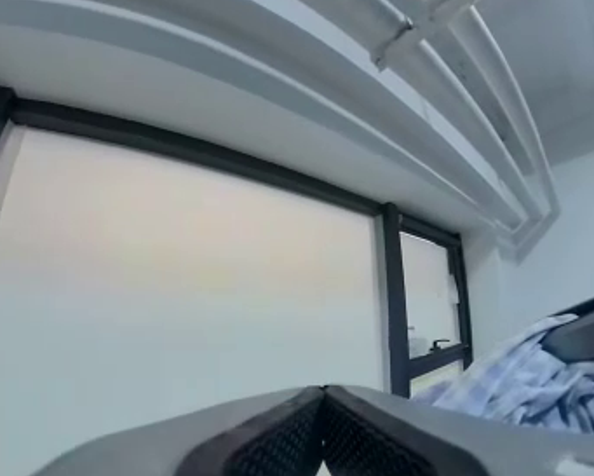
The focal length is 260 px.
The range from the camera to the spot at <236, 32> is 708 millimetres.
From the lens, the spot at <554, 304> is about 1794 millimetres away.
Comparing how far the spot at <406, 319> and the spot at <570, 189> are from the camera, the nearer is the spot at <406, 319>.
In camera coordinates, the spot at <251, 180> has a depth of 1042 millimetres.
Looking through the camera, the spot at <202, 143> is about 889 millimetres away.
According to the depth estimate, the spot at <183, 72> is 610 millimetres from the camera.
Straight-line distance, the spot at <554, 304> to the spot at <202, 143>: 3090 millimetres.
